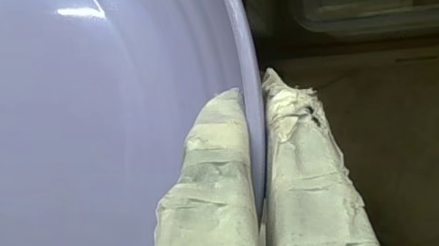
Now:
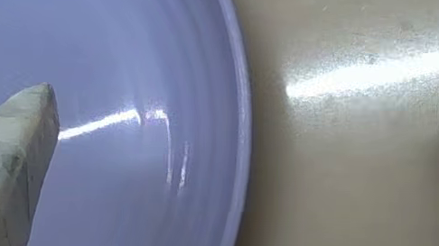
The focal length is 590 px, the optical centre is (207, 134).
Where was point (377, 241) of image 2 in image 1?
out of view
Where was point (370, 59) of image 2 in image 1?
out of view
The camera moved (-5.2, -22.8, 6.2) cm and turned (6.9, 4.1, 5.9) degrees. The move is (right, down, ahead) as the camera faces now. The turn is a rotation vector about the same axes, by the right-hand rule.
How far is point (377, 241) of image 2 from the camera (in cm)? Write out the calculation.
In image 1: out of view, so can't triangulate
Depth ≈ 15.1 cm
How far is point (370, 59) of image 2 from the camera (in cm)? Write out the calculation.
In image 1: out of view, so can't triangulate
Depth ≈ 15.7 cm
